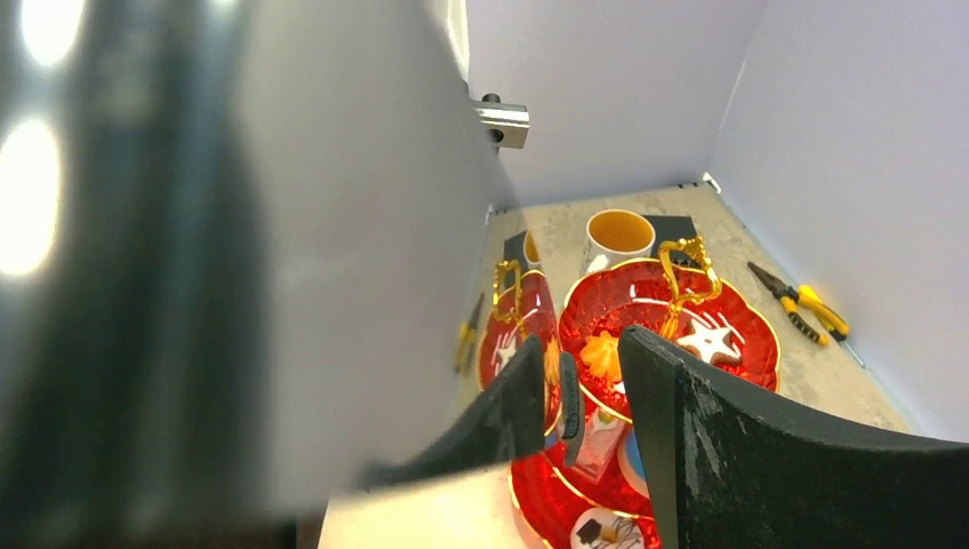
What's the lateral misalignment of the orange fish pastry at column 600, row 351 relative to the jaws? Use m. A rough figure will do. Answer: 0.08 m to the right.
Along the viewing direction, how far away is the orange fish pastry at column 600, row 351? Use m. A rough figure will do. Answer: 0.37 m.
